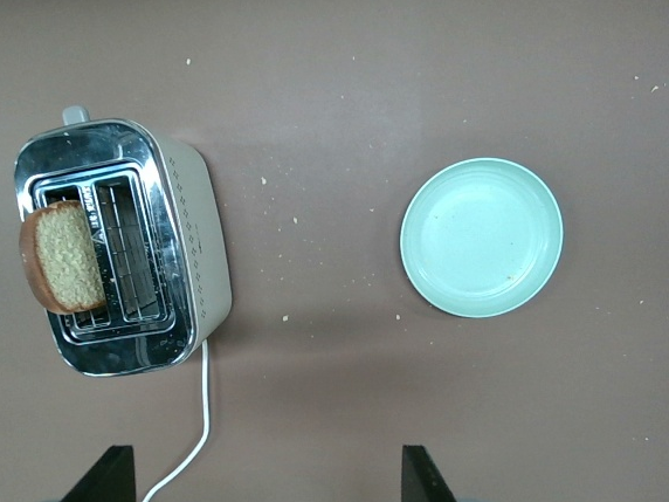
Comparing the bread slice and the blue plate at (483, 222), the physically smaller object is the bread slice.
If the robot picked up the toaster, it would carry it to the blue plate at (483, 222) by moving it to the right in the frame.
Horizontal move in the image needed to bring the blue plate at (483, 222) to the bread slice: left.
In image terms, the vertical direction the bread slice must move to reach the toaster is up.
